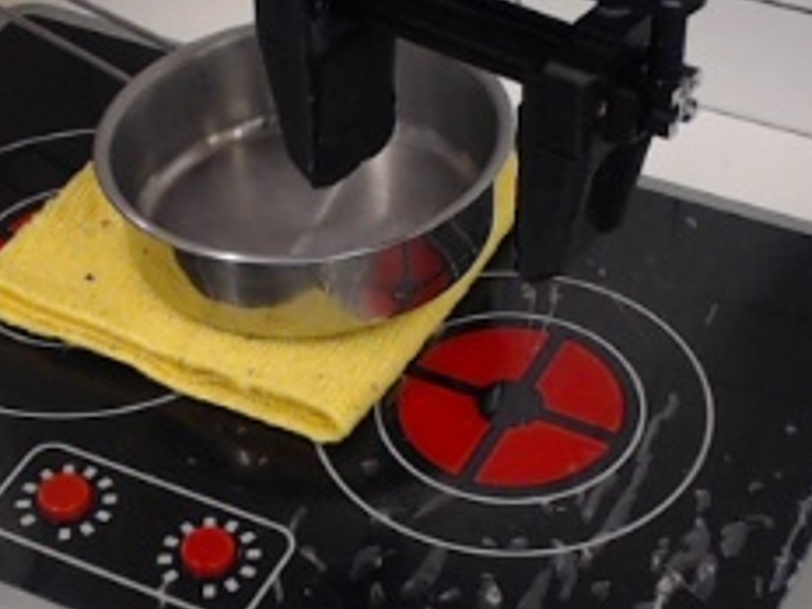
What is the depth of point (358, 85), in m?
0.436
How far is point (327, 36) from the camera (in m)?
0.420
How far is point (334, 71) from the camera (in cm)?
42.7
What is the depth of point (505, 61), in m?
0.396
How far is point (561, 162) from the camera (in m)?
0.388
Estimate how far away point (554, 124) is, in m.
0.384
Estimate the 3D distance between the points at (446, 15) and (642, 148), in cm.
4.5
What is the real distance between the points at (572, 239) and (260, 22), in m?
0.077
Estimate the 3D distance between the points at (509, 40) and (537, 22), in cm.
0.7
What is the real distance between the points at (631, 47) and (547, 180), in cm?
2.9
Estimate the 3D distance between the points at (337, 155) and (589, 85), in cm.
7.9
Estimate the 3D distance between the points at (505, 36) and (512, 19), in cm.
0.5
